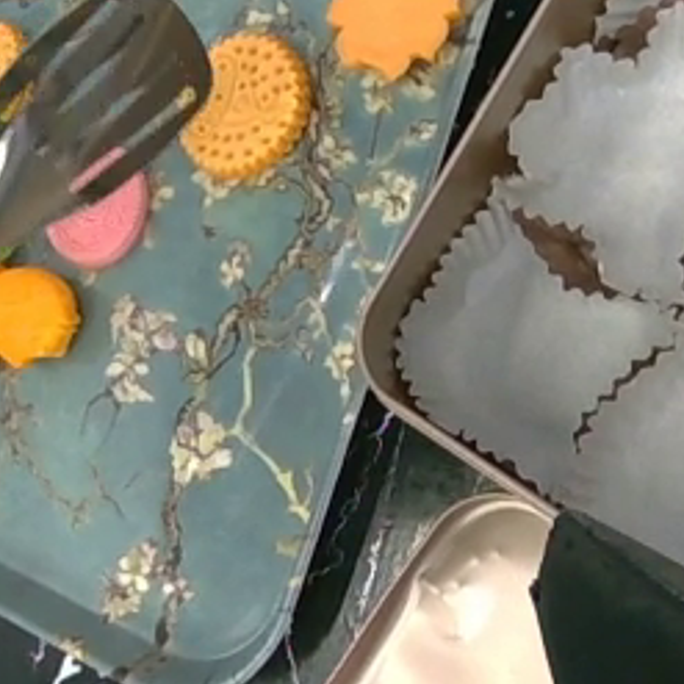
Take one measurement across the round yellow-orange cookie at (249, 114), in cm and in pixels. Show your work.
Actual size ≈ 4.9 cm
Endpoints: (227, 182), (275, 38)
Size in the image = √((275 − 227)² + (182 − 38)²) = 152 px
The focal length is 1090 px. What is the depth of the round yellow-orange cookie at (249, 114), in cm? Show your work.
Distance from the camera = focal length × actual size ÷ size in the image = 1090 × 4.9 ÷ 152 = 35.1 cm
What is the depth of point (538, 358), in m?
0.284
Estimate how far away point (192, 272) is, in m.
0.372
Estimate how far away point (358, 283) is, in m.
0.341
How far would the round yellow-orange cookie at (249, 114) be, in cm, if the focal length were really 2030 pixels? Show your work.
Distance from the camera = focal length × actual size ÷ size in the image = 2030 × 4.9 ÷ 152 = 65.4 cm
